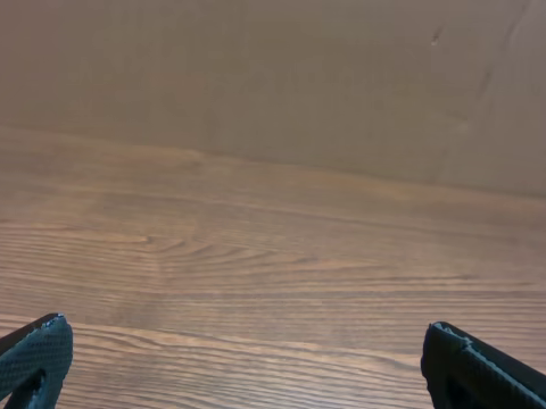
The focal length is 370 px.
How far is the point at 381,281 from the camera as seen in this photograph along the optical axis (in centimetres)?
40.0

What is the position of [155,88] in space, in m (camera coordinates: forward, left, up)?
(0.547, 0.178, 0.176)

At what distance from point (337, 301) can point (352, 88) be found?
342 millimetres

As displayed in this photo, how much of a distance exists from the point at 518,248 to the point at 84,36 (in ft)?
2.180

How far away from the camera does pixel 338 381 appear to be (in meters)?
0.284

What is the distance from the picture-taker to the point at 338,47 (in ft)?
1.735

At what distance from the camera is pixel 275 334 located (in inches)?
12.26

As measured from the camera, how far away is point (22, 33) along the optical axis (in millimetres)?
494

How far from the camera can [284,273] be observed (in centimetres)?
38.2

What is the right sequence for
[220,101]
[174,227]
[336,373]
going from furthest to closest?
[220,101]
[174,227]
[336,373]

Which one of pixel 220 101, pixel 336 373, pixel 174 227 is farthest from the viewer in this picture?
pixel 220 101

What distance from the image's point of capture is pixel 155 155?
0.571m

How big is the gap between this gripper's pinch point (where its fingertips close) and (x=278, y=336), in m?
0.228

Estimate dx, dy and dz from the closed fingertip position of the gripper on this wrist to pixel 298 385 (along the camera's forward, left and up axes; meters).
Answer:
(0.178, -0.025, -0.100)

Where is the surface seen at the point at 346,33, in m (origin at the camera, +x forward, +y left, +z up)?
(0.519, -0.101, 0.238)

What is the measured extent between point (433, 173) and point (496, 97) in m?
0.147

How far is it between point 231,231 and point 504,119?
0.483 m

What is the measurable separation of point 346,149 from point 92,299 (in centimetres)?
45.4

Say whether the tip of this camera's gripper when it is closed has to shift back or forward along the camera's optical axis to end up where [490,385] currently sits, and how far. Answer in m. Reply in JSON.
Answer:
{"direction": "back", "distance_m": 0.023}

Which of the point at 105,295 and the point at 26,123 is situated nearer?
the point at 105,295

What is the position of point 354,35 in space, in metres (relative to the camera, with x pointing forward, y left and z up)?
(0.521, -0.113, 0.236)

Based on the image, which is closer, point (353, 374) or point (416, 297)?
point (353, 374)

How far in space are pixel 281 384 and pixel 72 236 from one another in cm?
25.5

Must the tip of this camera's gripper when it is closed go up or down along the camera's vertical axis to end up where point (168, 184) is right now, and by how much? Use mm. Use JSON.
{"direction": "up", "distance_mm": 61}

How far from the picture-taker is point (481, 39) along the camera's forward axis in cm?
53.5

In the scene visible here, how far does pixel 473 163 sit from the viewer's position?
650 millimetres

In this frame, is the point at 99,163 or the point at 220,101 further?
the point at 220,101
